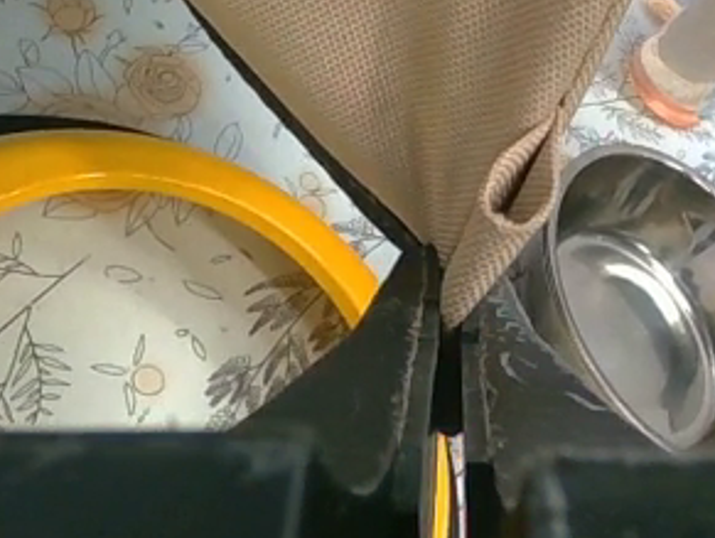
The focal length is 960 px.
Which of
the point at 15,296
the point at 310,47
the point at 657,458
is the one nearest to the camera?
the point at 657,458

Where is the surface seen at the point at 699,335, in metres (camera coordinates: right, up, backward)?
(0.148, -0.029, -0.409)

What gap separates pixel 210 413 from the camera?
0.956 ft

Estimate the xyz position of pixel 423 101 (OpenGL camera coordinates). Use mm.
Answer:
(9, 22, -126)

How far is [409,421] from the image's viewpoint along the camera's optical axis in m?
0.086

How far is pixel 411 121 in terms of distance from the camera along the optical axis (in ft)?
0.425

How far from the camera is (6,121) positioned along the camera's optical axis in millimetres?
294

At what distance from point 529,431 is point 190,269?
238mm

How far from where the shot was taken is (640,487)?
1.30 inches

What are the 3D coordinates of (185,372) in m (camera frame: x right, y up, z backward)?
(-0.050, -0.029, -0.294)

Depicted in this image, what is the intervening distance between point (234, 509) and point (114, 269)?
0.892 feet

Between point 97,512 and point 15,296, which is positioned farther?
point 15,296

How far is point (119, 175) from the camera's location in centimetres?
26.2

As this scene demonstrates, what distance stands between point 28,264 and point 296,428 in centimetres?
22.3

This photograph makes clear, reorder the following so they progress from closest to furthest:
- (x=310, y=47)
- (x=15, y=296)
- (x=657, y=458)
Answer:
(x=657, y=458), (x=310, y=47), (x=15, y=296)

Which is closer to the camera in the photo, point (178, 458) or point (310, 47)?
point (178, 458)

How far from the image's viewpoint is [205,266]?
1.025 feet

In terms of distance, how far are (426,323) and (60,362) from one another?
7.37 inches

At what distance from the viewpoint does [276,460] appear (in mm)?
36

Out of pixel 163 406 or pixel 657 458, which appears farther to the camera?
pixel 163 406

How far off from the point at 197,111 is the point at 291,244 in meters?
0.084

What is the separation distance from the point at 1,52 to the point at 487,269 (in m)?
0.241

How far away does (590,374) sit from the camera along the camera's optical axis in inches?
13.13
